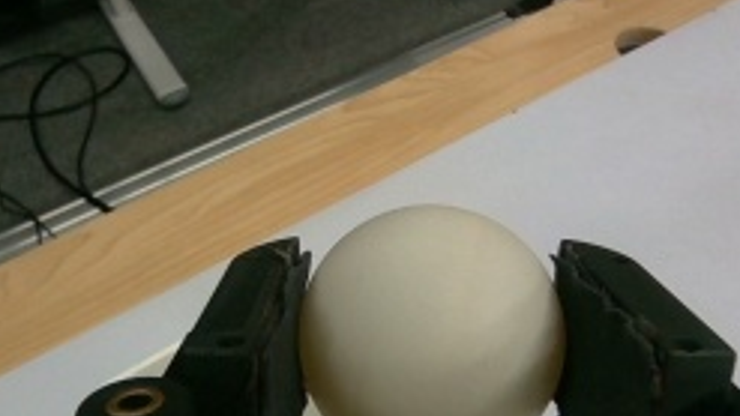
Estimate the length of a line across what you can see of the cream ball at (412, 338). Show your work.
Actual span ≈ 3.7 cm
Edge pixels: (304, 338), (564, 338)
Span in pixels = 564 − 304 = 260 px
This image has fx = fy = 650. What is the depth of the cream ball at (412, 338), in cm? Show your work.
Depth = focal length × actual span ÷ span in pixels = 650 × 3.7 ÷ 260 = 9.2 cm
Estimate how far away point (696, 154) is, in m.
0.413
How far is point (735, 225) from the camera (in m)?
0.379
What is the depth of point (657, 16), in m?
0.531
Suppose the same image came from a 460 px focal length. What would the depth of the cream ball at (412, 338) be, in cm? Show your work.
Depth = focal length × actual span ÷ span in pixels = 460 × 3.7 ÷ 260 = 6.5 cm
